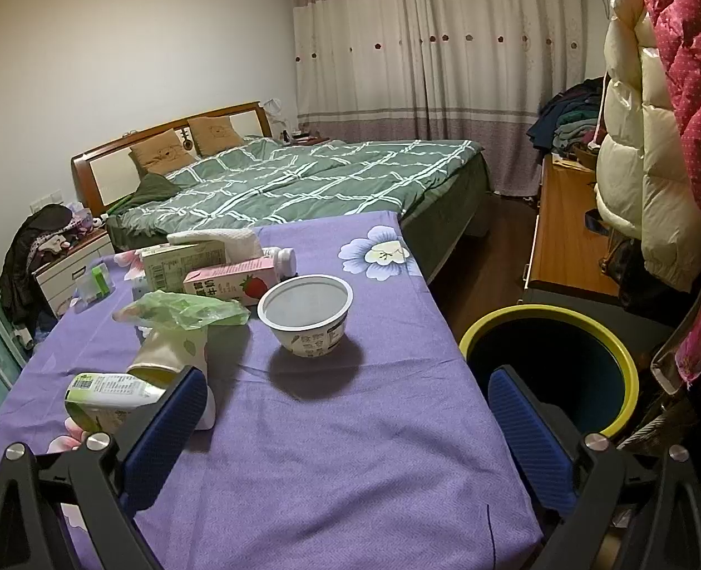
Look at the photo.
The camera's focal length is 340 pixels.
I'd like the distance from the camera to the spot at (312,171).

1.80 meters from the camera.

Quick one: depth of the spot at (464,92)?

About 2.63 meters from the camera.

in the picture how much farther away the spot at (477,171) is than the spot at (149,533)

Around 1.83 meters deeper.

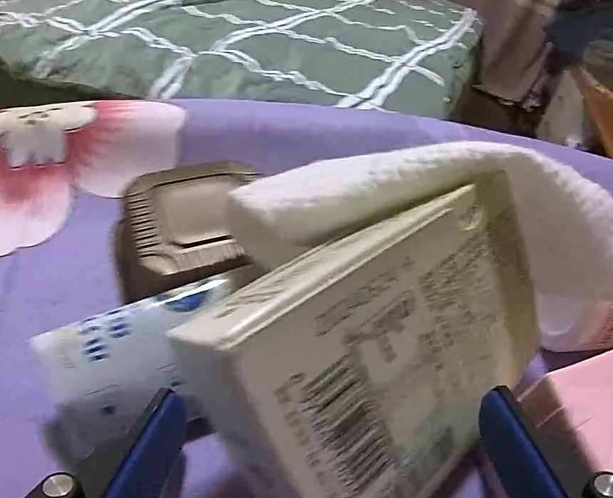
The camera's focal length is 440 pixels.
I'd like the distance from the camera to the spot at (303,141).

0.22 meters from the camera.

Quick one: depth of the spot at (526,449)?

About 0.08 meters from the camera.

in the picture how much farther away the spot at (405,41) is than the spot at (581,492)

Around 0.99 meters deeper.

